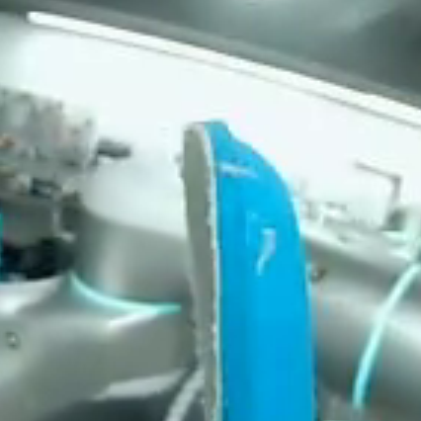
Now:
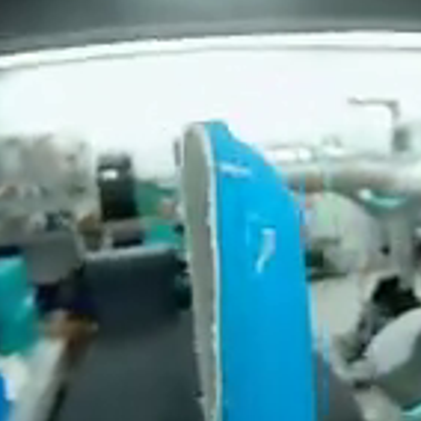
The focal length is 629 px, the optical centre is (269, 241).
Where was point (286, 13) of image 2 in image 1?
[323, 59]
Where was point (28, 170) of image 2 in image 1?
[30, 130]
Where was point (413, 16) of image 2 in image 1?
out of view
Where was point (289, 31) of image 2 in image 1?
[320, 77]
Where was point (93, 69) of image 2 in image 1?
[123, 54]
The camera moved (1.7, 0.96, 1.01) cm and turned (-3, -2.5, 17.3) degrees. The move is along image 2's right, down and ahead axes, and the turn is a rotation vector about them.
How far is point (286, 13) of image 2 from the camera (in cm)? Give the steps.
Match in image 1: (323, 59)
Lens distortion: too large to triangulate
Estimated depth ≈ 482.5 cm
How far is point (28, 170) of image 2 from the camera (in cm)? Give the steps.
Match in image 1: (30, 130)
Lens distortion: too large to triangulate
Estimated depth ≈ 487.6 cm
